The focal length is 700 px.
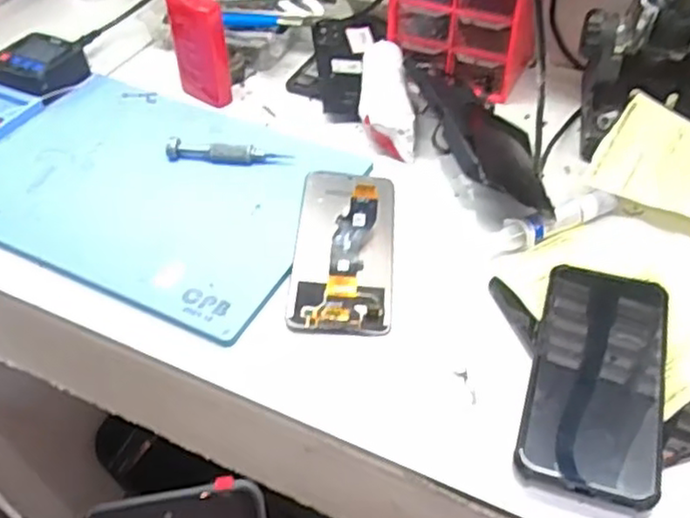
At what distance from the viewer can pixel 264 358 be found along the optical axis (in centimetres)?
45.8

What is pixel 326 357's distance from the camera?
0.460m

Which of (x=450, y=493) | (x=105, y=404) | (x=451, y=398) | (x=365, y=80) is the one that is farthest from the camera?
(x=365, y=80)

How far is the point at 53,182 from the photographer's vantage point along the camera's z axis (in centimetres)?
58.5

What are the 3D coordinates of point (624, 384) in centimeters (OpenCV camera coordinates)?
(16.5, 7.4, 41.2)

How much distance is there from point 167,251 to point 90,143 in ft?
0.549

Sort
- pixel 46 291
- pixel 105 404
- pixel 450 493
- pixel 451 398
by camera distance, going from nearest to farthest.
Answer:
pixel 450 493
pixel 451 398
pixel 46 291
pixel 105 404

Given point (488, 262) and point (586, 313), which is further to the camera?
point (488, 262)

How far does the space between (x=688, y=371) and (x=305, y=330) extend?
24.6 cm

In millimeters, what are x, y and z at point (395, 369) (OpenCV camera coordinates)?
(33, 73, 457)

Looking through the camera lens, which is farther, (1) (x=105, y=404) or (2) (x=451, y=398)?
(1) (x=105, y=404)

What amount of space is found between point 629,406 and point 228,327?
0.256 m

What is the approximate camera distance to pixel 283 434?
1.460ft

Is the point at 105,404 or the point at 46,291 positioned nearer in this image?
the point at 46,291

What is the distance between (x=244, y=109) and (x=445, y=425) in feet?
1.249

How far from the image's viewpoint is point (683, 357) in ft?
1.451

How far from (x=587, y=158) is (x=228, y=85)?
33.6 centimetres

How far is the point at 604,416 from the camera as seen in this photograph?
0.404 metres

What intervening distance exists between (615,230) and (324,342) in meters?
0.245

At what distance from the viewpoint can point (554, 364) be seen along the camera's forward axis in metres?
0.429

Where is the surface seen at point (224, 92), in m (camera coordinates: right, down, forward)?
(-0.115, -0.160, 0.667)

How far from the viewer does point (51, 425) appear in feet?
3.061

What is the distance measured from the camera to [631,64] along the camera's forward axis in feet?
2.059
